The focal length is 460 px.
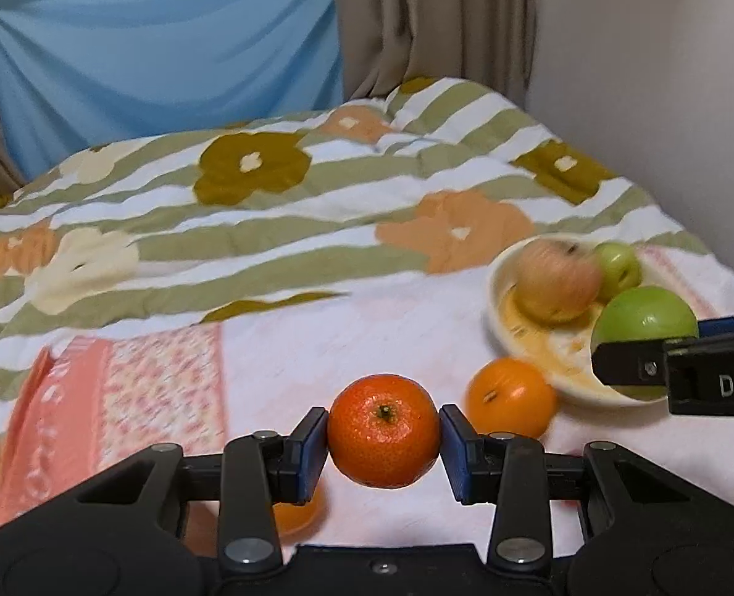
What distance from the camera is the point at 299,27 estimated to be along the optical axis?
4.212 feet

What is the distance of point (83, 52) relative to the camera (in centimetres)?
107.4

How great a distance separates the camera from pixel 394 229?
795 mm

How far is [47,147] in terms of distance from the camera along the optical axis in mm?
1207

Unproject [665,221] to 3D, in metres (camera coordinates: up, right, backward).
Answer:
(0.151, 0.562, -0.734)

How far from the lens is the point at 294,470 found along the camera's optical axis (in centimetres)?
10.3

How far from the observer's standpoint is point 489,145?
1.063m

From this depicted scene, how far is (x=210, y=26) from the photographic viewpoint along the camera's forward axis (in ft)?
3.893

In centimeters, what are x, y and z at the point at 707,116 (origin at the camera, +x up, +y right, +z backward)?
(42.6, 77.0, -77.8)

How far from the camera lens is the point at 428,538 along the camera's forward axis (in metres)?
0.247

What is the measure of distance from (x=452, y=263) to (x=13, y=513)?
66.7cm

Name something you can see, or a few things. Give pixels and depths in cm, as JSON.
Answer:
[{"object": "small mandarin", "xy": [383, 429], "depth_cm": 13.0}, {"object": "orange", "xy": [510, 397], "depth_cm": 26.6}, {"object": "pink cloth", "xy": [331, 342], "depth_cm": 37.0}, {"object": "floral quilt", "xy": [269, 205], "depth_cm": 85.7}, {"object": "apple", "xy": [644, 321], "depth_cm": 16.7}]

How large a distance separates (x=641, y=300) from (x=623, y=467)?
117mm

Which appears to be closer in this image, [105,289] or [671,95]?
[105,289]

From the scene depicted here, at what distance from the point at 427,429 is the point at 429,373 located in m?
0.211

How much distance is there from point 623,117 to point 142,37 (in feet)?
4.657

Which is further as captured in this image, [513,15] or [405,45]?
[513,15]

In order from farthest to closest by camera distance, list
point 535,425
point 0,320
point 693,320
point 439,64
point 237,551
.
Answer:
point 439,64, point 0,320, point 535,425, point 693,320, point 237,551
